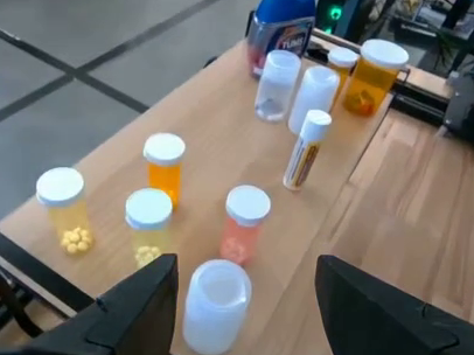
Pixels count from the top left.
How far is it from the fingertips to the blue-capped bottle near (280, 29)? Answer: about 13.4 in
How far does the arm still need to advance before the fingertips are even with the white cap near (60, 185)? Answer: about 4.4 in
Should the TCP slide left or right to align with the white cap near (60, 185)? Answer: left
